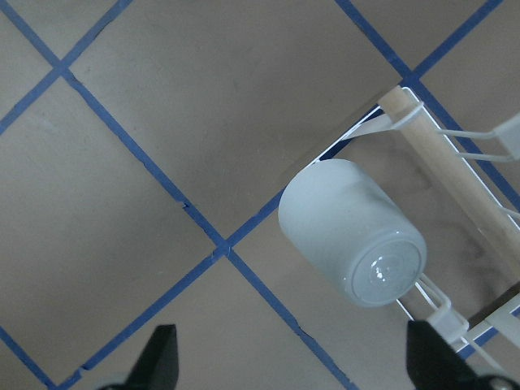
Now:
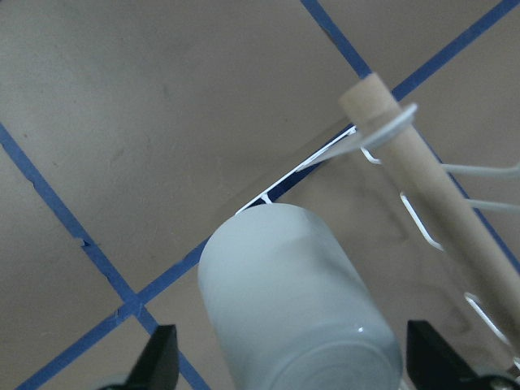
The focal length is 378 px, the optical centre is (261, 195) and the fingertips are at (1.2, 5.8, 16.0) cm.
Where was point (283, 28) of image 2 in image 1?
[323, 27]
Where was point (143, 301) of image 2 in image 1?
[231, 245]
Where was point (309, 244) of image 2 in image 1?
[359, 186]
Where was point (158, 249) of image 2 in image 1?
[239, 206]
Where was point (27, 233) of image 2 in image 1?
[142, 200]
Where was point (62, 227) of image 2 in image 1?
[168, 195]
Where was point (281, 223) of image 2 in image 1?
[338, 173]
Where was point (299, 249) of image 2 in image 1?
[354, 190]
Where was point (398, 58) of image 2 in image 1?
[418, 42]
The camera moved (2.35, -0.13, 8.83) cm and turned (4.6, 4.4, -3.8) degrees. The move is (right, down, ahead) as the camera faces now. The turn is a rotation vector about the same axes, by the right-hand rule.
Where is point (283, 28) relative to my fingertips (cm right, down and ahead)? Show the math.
Same point in image 1: (323, 27)
Lens distortion: small
With the camera's turn undone = (323, 27) rotated by (-4.6, -4.4, 3.8) degrees = (302, 67)
Parallax in y = 67 − 28 = 39 px
Pixels from centre = 67 − 195 = -128 px
Depth = (focal length × move down − pixels from centre × move ahead) ÷ parallax = (378 × (-0.13) − (-128) × 8.83) ÷ 39 = (-49.14 − (-1130.24)) ÷ 39 = 1081.1 ÷ 39 = 27.7 cm
Right of the camera = (x − centre x) × depth ÷ focal length = (283 − 261) × 27.7 ÷ 378 = 1.6 cm
Down from the camera = (y − centre y) × depth ÷ focal length = (28 − 195) × 27.7 ÷ 378 = -12.2 cm
From the fingertips = (right, down, depth) − fingertips = (1.6, -12.2, 27.7) − (1.2, 5.8, 16.0) = (0.4, -18.0, 11.7) cm
Would closing now pinch that exact spot? no
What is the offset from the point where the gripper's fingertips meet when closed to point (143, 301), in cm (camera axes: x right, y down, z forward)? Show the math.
Same point in image 1: (231, 245)
Lens distortion: small
With the camera's turn undone = (231, 245) rotated by (-4.6, -4.4, 3.8) degrees = (197, 274)
Parallax in x = 197 − 143 = 54 px
Pixels from centre = 197 − 261 = -64 px
Depth = (focal length × move right − pixels from centre × move ahead) ÷ parallax = (378 × 2.35 − (-64) × 8.83) ÷ 54 = (888.3 − (-565.12)) ÷ 54 = 1453.42 ÷ 54 = 26.9 cm
Right of the camera = (x − centre x) × depth ÷ focal length = (143 − 261) × 26.9 ÷ 378 = -8.4 cm
Down from the camera = (y − centre y) × depth ÷ focal length = (301 − 195) × 26.9 ÷ 378 = 7.5 cm
From the fingertips = (right, down, depth) − fingertips = (-8.4, 7.5, 26.9) − (1.2, 5.8, 16.0) = (-9.6, 1.7, 10.9) cm
Would closing now pinch that exact spot? no
